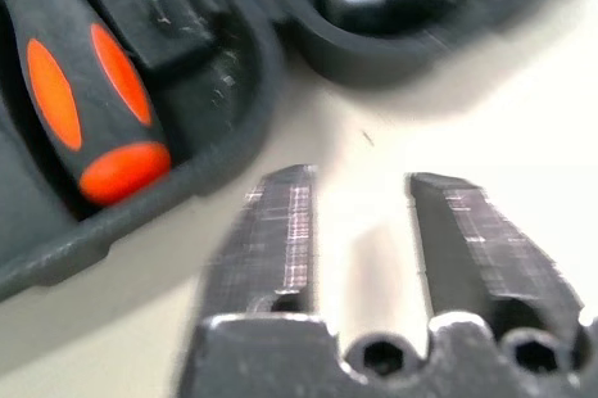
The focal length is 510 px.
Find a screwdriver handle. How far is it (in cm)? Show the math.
Pixel: (78, 96)
Edge pixels: (23, 73), (109, 30)
Size in the image = sqrt((109 - 23)^2 + (73 - 30)^2) = 96 px
True size ≈ 2.5 cm
Depth = focal length * true size / size in the image = 510 * 2.5 / 96 = 13.3 cm
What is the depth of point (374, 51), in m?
0.137
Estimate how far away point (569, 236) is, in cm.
13.1
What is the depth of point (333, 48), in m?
0.137
